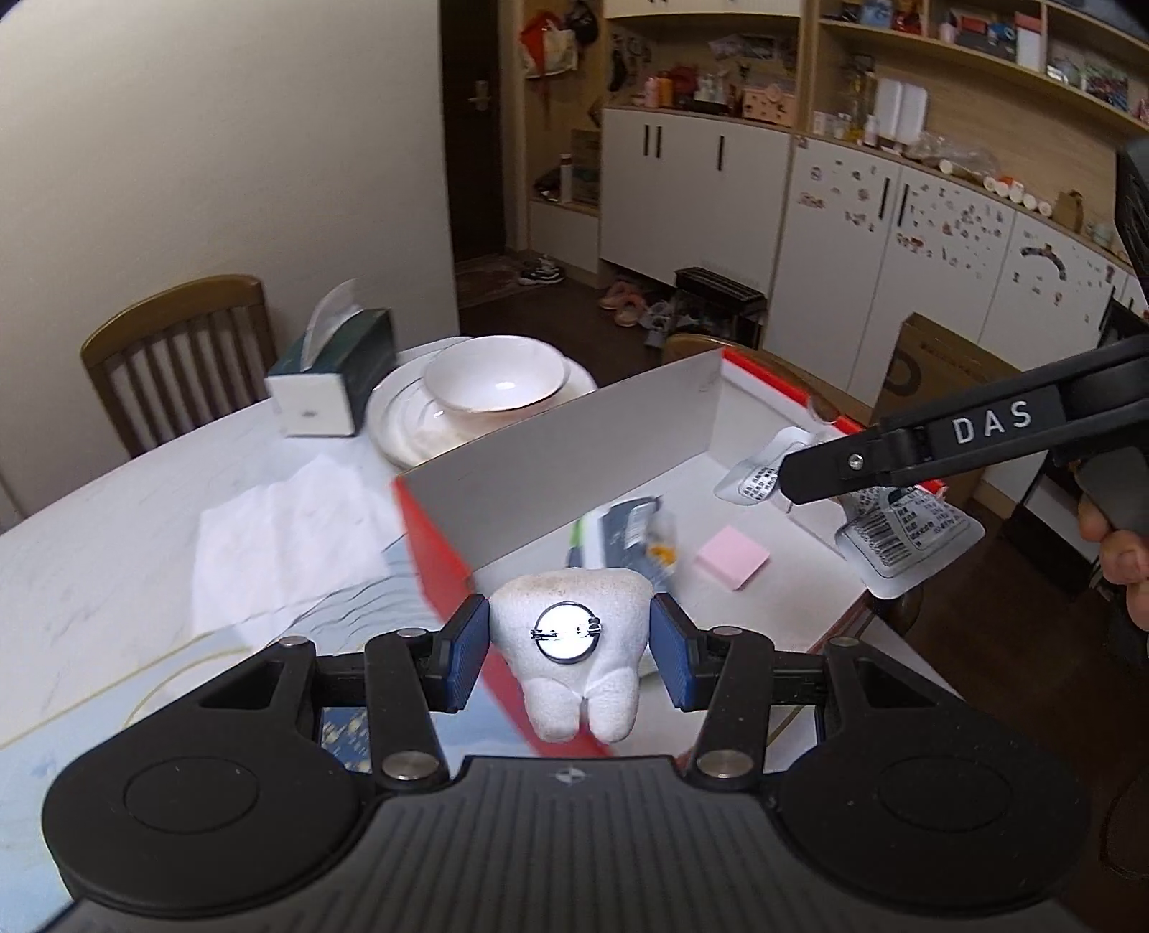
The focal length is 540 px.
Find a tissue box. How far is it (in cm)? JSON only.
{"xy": [321, 400], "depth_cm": 46.7}
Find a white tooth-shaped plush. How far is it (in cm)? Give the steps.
Location: (616, 597)
Opposite edges: (502, 654), (641, 655)
Apparent size = √((641 - 502)² + (655 - 654)²) = 139 px
True size ≈ 4.0 cm
Distance from the camera = focal length × true size / apparent size = 540 × 4.0 / 139 = 15.5 cm
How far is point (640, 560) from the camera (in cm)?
29.5
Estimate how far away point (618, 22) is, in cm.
178.7
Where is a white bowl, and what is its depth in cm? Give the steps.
Location: (485, 374)
Opposite edges: (424, 383), (566, 366)
Apparent size = √((566 - 424)² + (383 - 366)²) = 143 px
True size ≈ 11.4 cm
Distance from the camera = focal length × true size / apparent size = 540 × 11.4 / 143 = 43.0 cm
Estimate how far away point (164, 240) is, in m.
0.79
